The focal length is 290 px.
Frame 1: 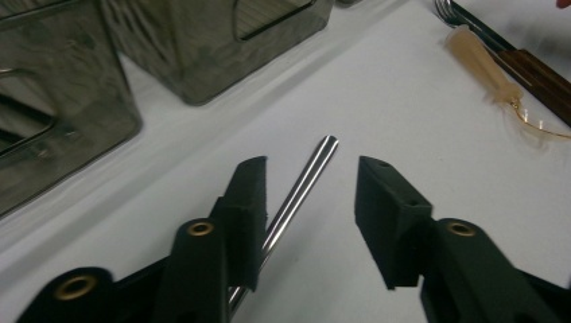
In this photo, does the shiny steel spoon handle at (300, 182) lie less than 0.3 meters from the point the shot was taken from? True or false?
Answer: true
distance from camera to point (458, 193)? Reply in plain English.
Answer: Approximately 0.177 meters.
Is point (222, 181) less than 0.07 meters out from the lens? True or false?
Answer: false
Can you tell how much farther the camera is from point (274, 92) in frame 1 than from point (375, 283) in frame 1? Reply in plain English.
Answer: Around 0.061 meters, I think.
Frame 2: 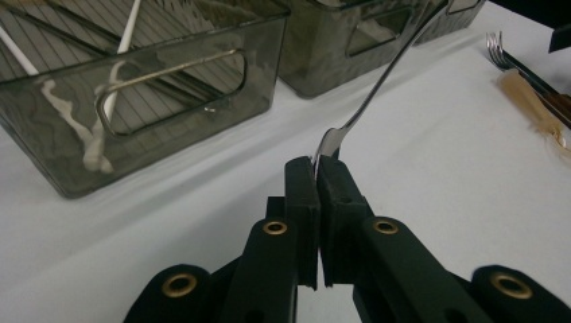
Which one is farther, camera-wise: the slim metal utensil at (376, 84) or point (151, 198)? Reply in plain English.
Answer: The slim metal utensil at (376, 84), it's more distant.
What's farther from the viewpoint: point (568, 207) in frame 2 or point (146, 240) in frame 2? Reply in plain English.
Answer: Point (568, 207) in frame 2 is further.
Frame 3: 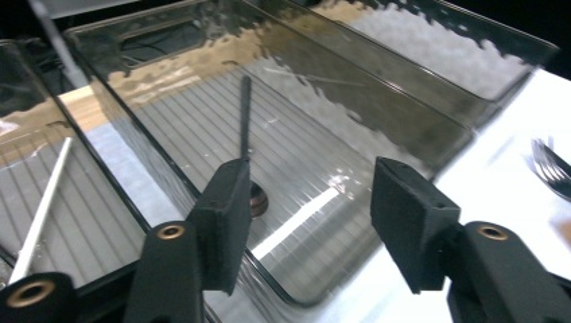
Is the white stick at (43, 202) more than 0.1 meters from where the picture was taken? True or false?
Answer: true
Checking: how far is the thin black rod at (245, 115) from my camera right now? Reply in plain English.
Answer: Its depth is about 0.285 meters.
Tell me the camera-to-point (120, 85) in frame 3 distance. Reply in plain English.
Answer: I'd say 0.268 meters.
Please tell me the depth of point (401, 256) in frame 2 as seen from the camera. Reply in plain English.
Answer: Close to 0.061 meters.
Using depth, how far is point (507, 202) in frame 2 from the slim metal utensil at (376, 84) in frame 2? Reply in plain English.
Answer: They're about 0.145 meters apart.
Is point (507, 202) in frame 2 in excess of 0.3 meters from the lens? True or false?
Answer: false
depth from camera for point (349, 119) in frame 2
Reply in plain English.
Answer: Roughly 0.244 meters from the viewpoint.
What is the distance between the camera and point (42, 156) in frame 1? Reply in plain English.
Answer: It's about 0.128 meters away.
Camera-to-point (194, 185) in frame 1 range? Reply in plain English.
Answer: It's about 0.155 meters away.
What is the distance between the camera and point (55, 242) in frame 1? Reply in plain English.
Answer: Around 0.130 meters.
